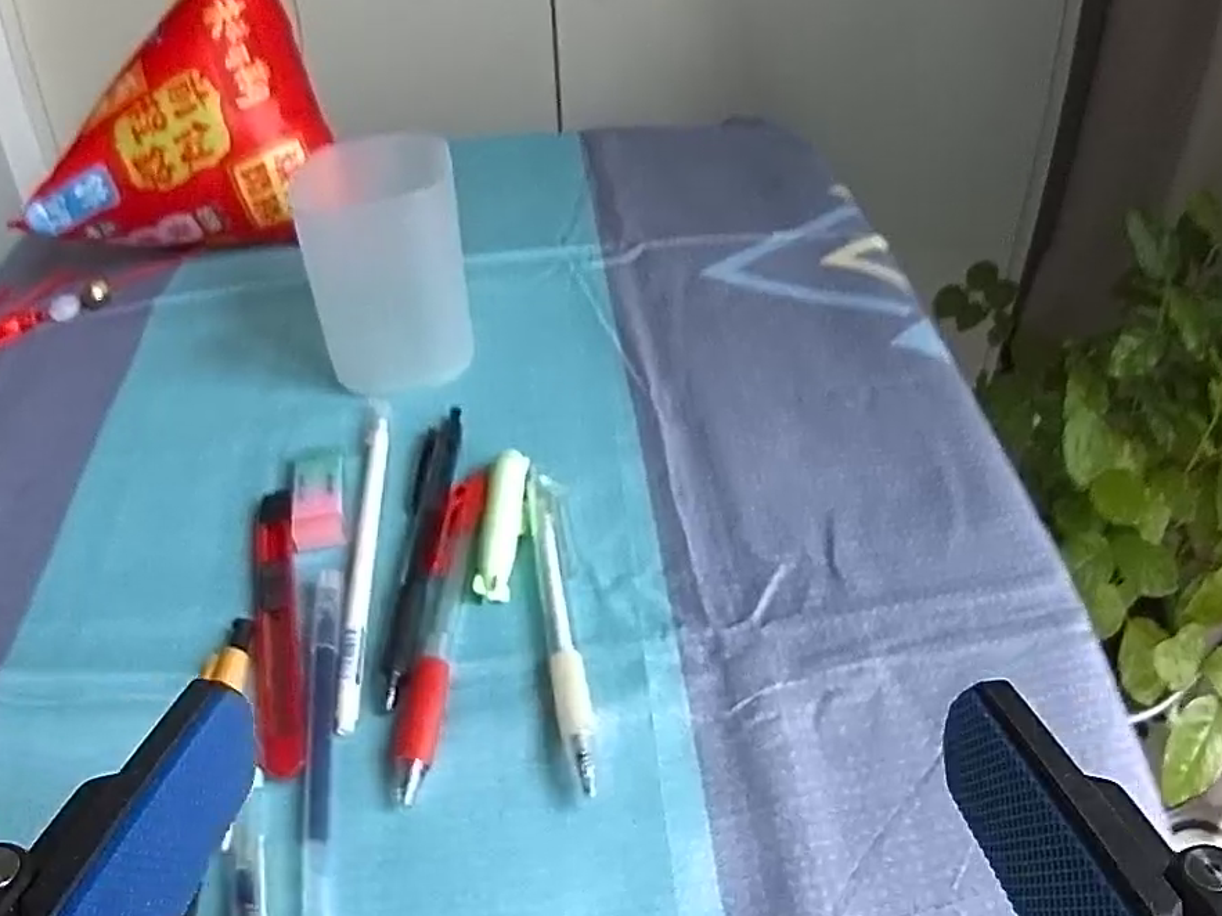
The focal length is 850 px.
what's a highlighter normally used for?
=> It's used to mark important text in a bright colour.
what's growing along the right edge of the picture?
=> a leafy green plant
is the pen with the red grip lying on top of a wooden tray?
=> No, it's lying on a teal and purple-grey cloth.
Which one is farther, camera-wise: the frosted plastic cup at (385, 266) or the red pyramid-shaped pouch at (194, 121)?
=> red pyramid-shaped pouch
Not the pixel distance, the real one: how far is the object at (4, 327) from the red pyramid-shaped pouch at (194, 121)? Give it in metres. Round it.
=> 0.17
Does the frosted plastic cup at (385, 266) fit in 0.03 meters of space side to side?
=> no
